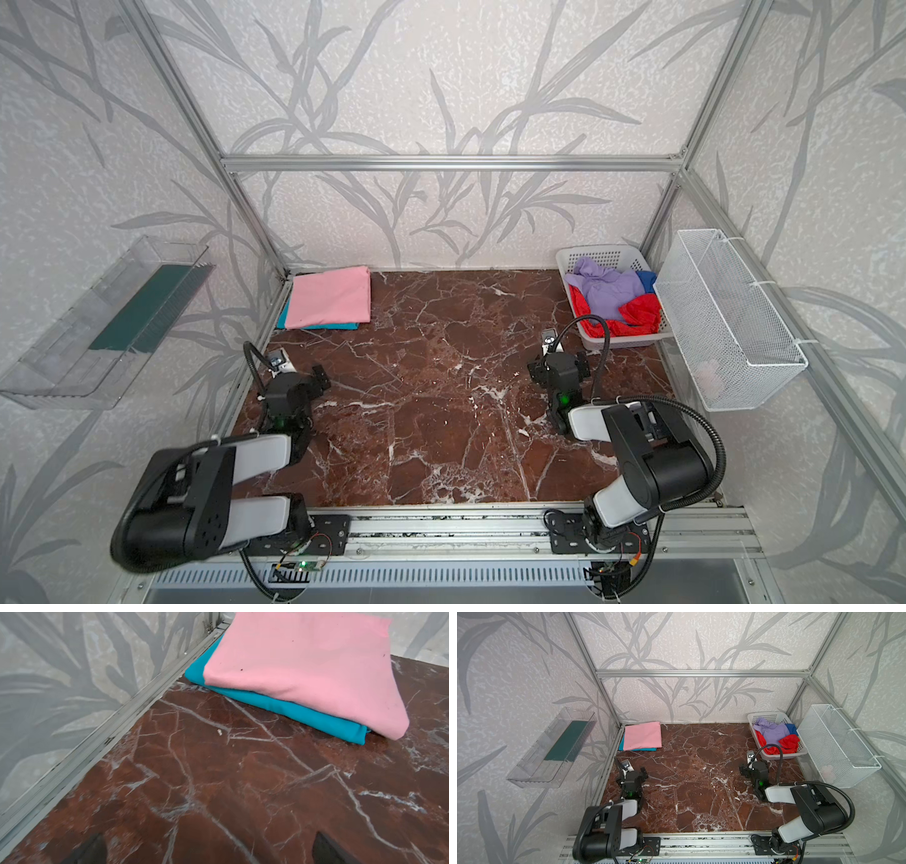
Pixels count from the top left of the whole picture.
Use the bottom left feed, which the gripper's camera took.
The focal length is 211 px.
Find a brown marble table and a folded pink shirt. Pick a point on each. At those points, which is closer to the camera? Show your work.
Brown marble table: at (234, 791), depth: about 20.2 cm
Folded pink shirt: at (306, 668), depth: about 24.9 cm
Comparison: 20.2 < 24.9
Answer: brown marble table
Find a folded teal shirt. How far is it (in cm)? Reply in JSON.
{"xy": [293, 708], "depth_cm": 25.3}
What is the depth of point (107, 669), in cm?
30.3
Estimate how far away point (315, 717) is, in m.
0.24
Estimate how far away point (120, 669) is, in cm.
32.3
